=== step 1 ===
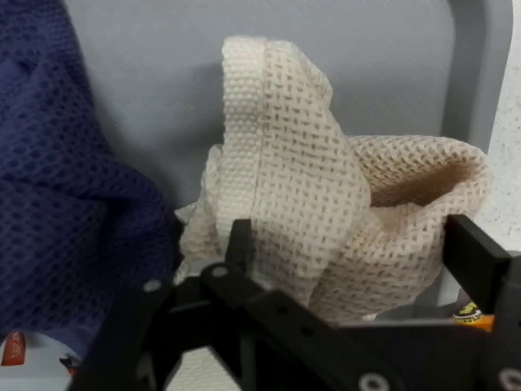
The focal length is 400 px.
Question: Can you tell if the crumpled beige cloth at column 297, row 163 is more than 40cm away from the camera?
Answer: No.

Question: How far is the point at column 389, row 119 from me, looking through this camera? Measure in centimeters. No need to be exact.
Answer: 21

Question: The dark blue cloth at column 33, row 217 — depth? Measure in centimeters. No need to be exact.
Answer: 16

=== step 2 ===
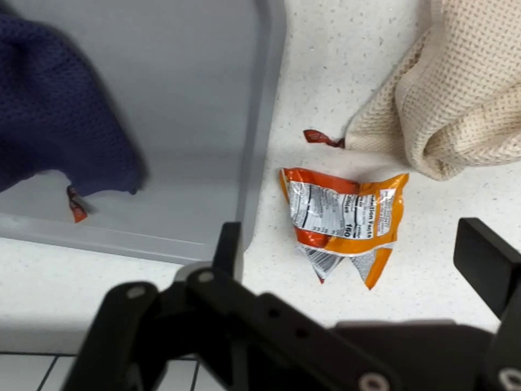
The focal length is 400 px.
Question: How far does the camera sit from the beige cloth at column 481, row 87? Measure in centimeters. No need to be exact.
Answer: 26

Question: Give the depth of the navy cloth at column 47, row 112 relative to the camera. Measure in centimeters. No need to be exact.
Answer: 31

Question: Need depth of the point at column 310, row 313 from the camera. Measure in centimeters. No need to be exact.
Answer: 48

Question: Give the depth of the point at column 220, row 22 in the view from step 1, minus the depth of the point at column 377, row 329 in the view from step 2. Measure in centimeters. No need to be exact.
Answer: 10

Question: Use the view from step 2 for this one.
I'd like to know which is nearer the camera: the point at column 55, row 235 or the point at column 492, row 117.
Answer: point at column 492, row 117

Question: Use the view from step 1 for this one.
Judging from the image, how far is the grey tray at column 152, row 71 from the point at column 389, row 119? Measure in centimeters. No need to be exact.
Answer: 13

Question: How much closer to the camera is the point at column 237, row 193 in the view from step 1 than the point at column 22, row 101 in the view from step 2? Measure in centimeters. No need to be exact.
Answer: 13

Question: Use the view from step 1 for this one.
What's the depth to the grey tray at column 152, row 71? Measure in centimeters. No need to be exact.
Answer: 21

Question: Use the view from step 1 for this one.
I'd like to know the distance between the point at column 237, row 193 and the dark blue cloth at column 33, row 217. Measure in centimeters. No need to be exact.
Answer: 8

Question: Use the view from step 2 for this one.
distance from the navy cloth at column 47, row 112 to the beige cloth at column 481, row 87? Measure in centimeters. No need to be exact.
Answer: 31

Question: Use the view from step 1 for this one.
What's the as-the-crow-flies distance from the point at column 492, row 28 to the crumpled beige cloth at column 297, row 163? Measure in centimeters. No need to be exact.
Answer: 12

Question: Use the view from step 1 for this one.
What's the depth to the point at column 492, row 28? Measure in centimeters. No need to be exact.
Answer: 18

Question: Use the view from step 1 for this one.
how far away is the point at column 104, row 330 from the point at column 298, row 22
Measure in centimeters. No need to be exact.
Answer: 16

